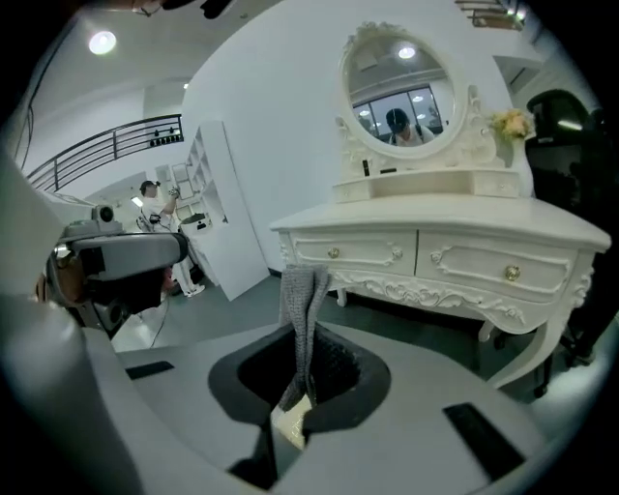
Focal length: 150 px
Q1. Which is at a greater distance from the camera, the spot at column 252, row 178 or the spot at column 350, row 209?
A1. the spot at column 252, row 178

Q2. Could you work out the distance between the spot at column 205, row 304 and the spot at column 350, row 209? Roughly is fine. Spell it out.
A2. seventy-five inches

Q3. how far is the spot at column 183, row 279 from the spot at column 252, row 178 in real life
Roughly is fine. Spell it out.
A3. sixty-nine inches

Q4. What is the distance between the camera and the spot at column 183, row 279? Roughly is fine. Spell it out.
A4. sixty-seven inches

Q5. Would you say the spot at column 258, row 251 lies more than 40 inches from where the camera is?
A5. yes

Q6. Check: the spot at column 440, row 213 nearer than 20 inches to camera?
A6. yes

